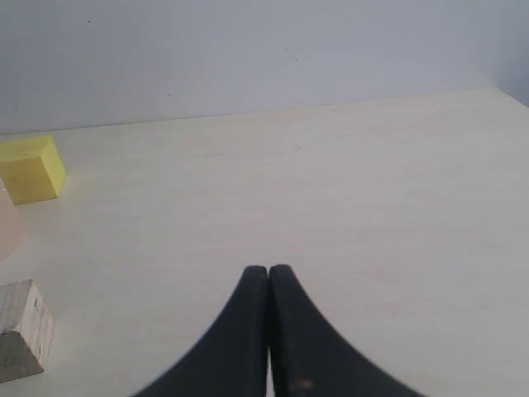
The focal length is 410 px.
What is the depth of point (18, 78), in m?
0.634
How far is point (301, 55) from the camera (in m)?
0.641
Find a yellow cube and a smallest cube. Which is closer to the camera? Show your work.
Yellow cube: at (31, 169), depth ≈ 48.3 cm
Smallest cube: at (26, 322), depth ≈ 29.4 cm
Comparison: 29.4 < 48.3
Closer to the camera: smallest cube
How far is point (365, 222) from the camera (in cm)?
42.5
